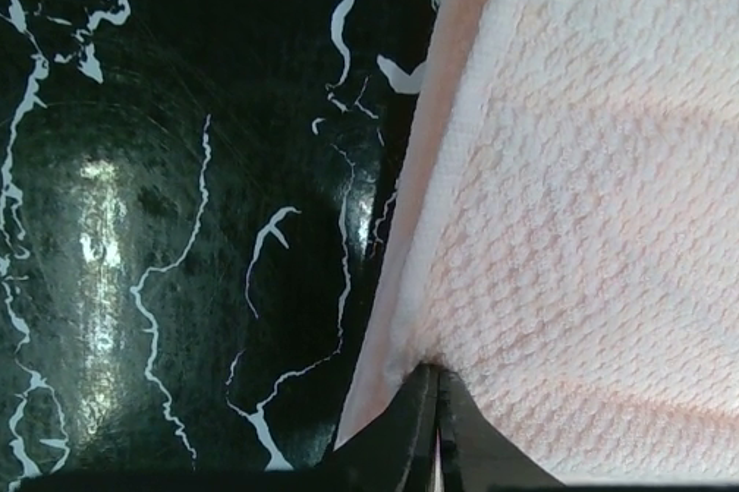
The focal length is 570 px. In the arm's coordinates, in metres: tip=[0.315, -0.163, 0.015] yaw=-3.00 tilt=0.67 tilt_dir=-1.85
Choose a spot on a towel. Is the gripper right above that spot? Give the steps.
Towel: pixel (650, 243)
Spot straight below the gripper: (437, 388)
Offset right in the image ≈ 0.055 m
Offset up in the image ≈ 0.038 m
Image right, in the arm's axes = (cos(yaw), sin(yaw)) = (cos(-3.00), sin(-3.00)) = (-0.990, -0.141)
Image up, in the arm's axes = (-sin(yaw), cos(yaw)) = (0.141, -0.990)
Move = offset right * image right + offset up * image up = 0.055 * (-0.990, -0.141) + 0.038 * (0.141, -0.990) = (-0.049, -0.045) m
New position = tip + move = (0.315, -0.163) + (-0.049, -0.045) = (0.266, -0.208) m
Length of the move = sqrt((-0.049)^2 + (-0.045)^2) = 0.067 m
Lined up (within 0.02 m)? 0.067 >= 0.02, so no
